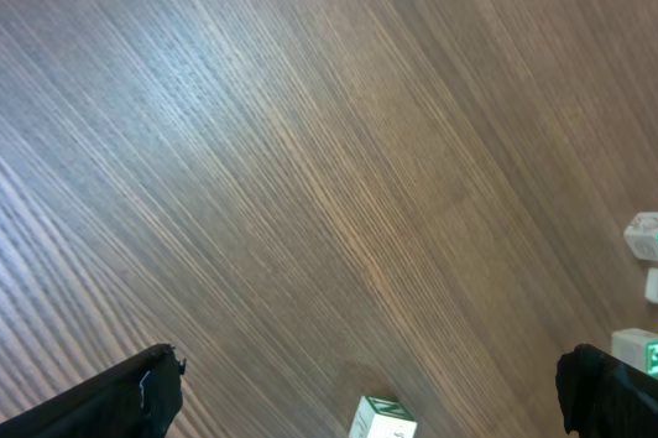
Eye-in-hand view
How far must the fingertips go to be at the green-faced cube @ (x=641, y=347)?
~31.1cm
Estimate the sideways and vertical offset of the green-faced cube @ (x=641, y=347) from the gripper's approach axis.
right 21.0cm; down 15.4cm
